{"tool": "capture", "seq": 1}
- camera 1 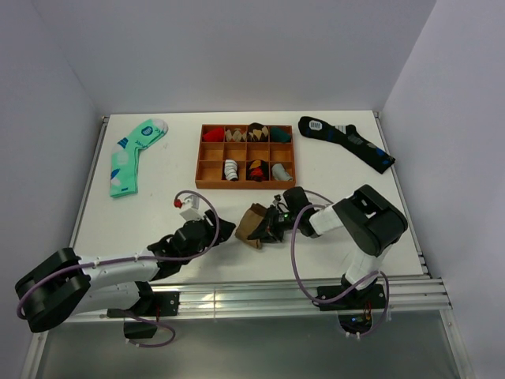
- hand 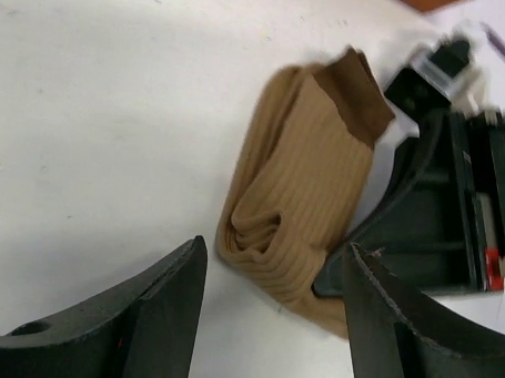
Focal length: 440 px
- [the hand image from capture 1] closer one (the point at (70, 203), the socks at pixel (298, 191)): the point at (70, 203)
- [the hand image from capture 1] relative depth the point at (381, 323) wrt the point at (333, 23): -18 cm
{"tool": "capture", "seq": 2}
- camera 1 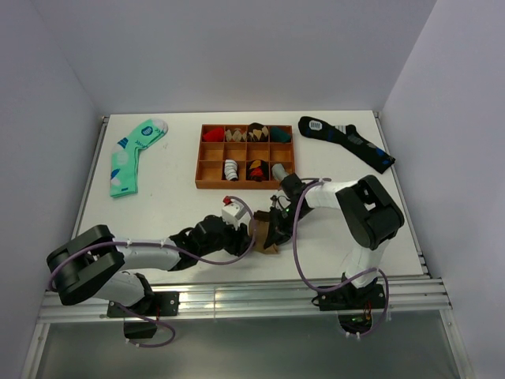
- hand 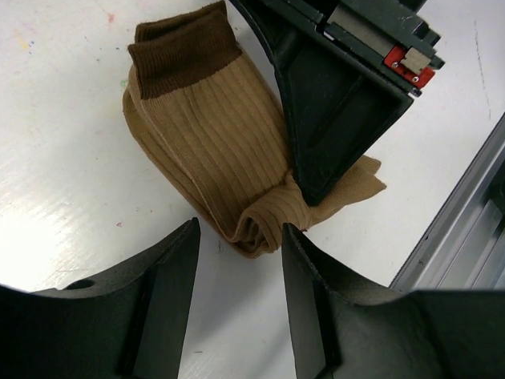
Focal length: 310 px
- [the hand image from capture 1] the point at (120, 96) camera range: 18 cm
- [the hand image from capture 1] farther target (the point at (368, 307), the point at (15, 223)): the point at (15, 223)
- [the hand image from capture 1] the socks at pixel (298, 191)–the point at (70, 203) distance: 10 cm
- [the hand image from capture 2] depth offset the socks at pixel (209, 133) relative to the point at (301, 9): 5 cm
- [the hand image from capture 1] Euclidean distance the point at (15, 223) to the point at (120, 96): 6 cm
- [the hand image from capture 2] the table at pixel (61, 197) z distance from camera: 16 cm
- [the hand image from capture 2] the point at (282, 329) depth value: 19 cm
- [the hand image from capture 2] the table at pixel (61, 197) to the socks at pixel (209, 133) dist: 8 cm
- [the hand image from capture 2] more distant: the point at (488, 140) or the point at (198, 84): the point at (488, 140)
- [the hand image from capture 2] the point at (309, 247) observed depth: 11 cm
